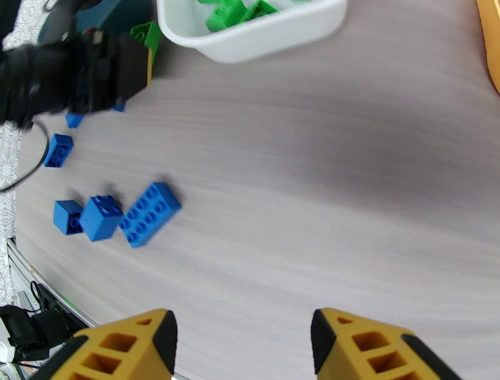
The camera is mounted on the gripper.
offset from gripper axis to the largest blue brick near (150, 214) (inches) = 3.6 to the left, 1.4 down
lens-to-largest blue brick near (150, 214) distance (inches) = 8.8
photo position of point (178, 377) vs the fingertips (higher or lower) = lower
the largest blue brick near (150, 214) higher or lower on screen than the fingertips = higher
